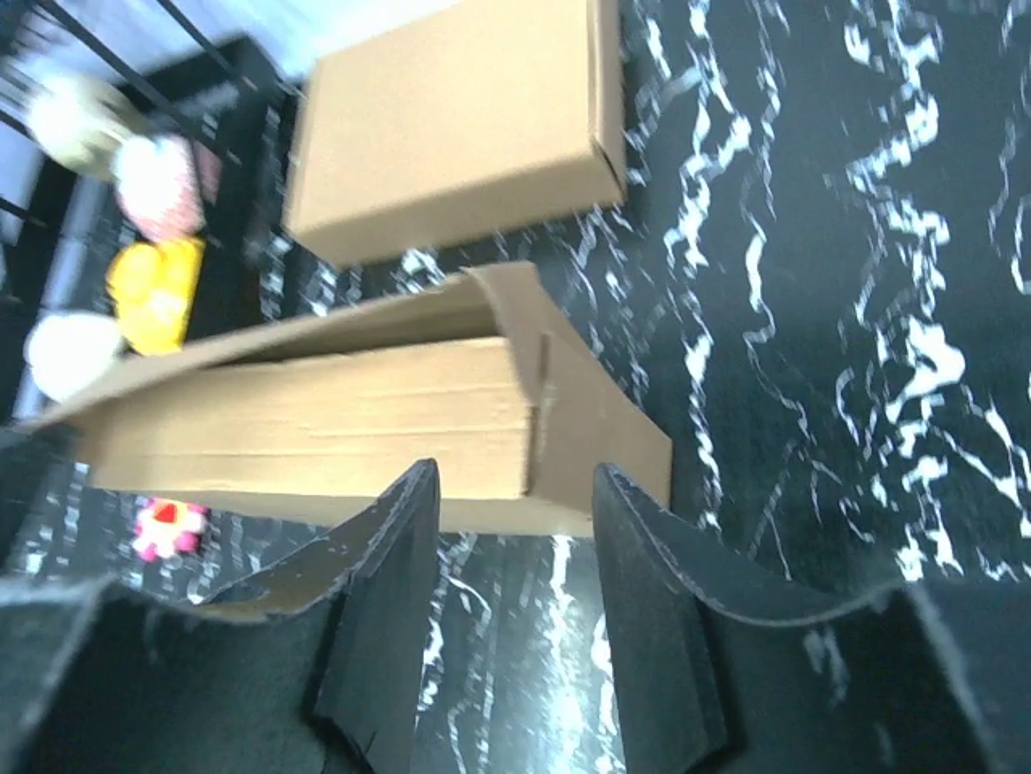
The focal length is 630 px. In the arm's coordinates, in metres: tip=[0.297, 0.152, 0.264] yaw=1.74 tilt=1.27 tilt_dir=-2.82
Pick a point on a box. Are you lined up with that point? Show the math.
Box: at (467, 124)
Where the gripper would land, going straight down: (711, 566)
Error right in the picture ≈ -0.122 m
Error up in the picture ≈ 0.304 m
Picture right, in the arm's axes = (cos(yaw), sin(yaw)) = (cos(1.74), sin(1.74)) = (-0.168, 0.986)
Picture up, in the arm's axes = (-sin(yaw), cos(yaw)) = (-0.986, -0.168)
Move = error right * picture right + error up * picture up = -0.122 * (-0.168, 0.986) + 0.304 * (-0.986, -0.168) = (-0.279, -0.171) m
Target = tip + move = (0.297, 0.152) + (-0.279, -0.171) = (0.018, -0.019) m
Length of the move = sqrt((-0.279)^2 + (-0.171)^2) = 0.327 m
Lined up (within 0.02 m)? 0.327 >= 0.02, so no
